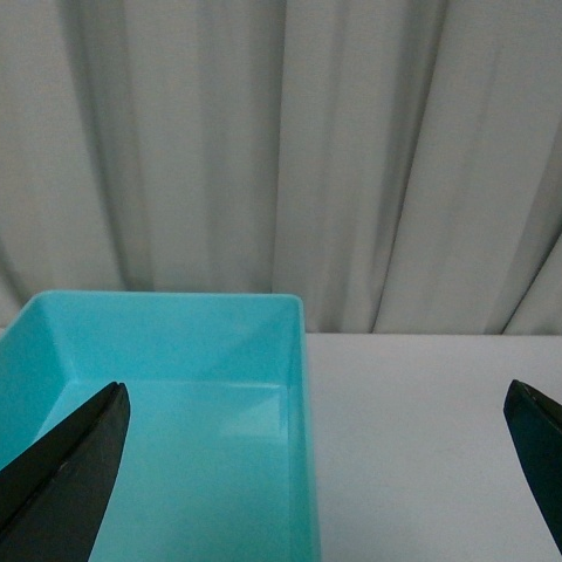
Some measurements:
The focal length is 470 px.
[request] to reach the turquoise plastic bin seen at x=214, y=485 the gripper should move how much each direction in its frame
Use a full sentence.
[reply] Reaching the turquoise plastic bin means the fingers travel 0.051 m left, 0.253 m down and 0.166 m forward.
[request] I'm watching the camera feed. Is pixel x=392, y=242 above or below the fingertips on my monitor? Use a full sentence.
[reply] Pixel x=392, y=242 appears above the fingertips in the image.
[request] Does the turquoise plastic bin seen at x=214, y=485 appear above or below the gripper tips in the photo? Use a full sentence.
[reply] In the photo, the turquoise plastic bin seen at x=214, y=485 is below the gripper tips.
